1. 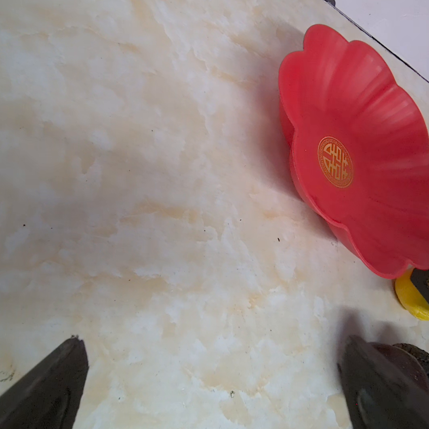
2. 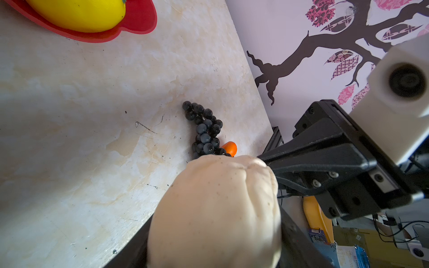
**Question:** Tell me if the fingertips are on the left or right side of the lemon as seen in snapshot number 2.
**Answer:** Right.

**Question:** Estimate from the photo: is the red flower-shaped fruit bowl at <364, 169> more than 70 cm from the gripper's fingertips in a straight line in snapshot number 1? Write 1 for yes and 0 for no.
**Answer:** 0

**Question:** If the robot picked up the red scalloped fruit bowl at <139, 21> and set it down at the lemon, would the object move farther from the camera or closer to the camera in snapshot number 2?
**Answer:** Closer.

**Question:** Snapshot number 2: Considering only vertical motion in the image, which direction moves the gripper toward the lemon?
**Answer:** Up.

